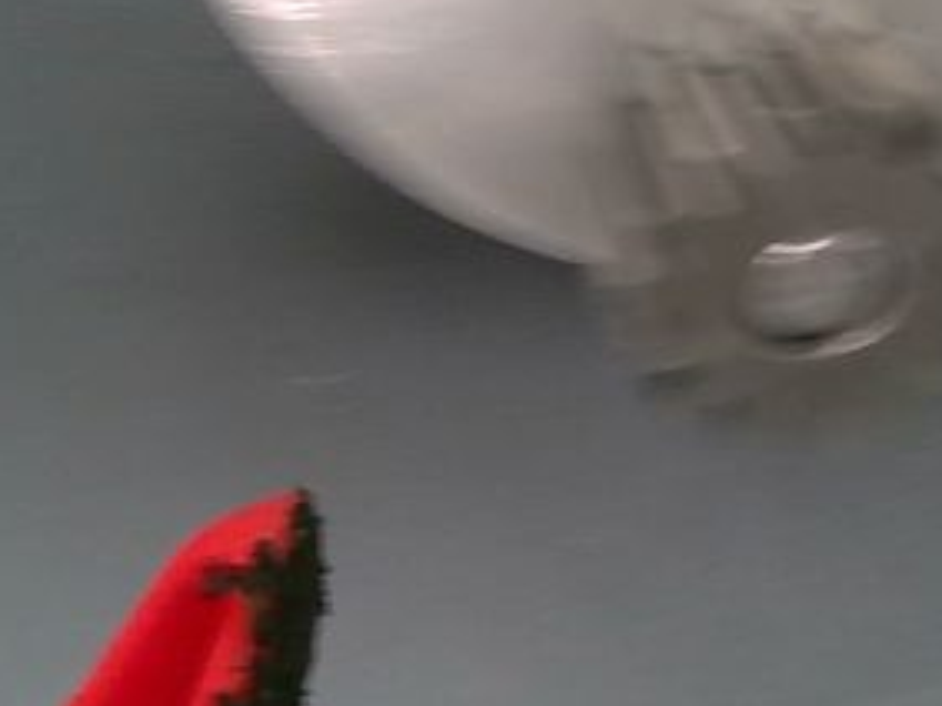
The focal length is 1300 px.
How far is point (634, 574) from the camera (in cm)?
19.0
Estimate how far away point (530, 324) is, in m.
0.165
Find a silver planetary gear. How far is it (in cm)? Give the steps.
Location: (803, 254)
Endpoints: (788, 31), (802, 401)
Span in pixels = sqrt((802 - 788)^2 + (401 - 31)^2) = 370 px
Actual span: about 4.0 cm
Depth = focal length * actual span / span in pixels = 1300 * 4.0 / 370 = 14.1 cm
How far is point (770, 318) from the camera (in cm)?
13.2
